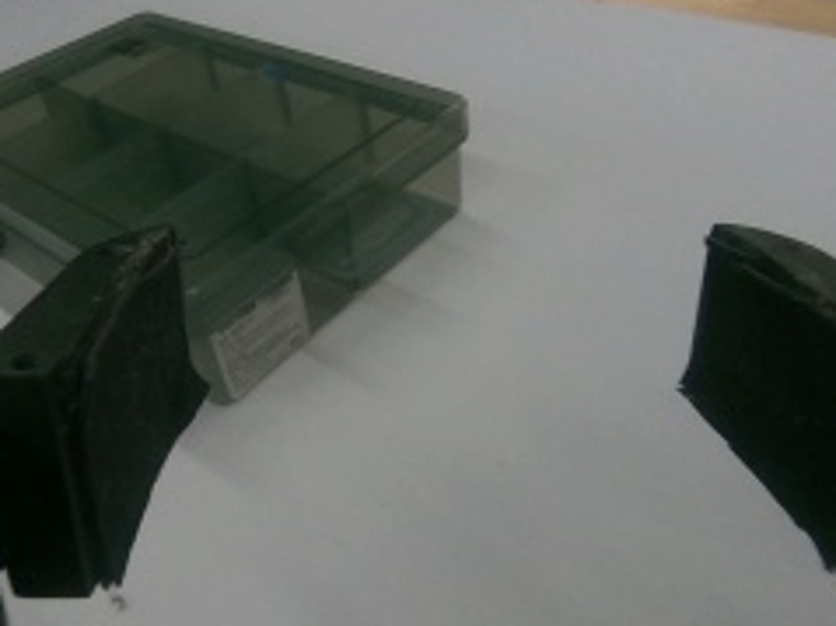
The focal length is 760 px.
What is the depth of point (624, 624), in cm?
17.1
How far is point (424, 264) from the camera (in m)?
0.28
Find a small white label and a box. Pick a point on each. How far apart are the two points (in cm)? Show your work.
Small white label: at (267, 333), depth ~ 23.2 cm
Box: at (180, 124), depth ~ 29.1 cm
Offset across the image ~ 8.8 cm
Depth offset = 29.1 - 23.2 = 5.9 cm
Straight-line distance = sqrt(offset across the image**2 + depth offset**2) = sqrt(8.8**2 + 5.9**2) = 10.6 cm
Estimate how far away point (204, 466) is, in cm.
21.7
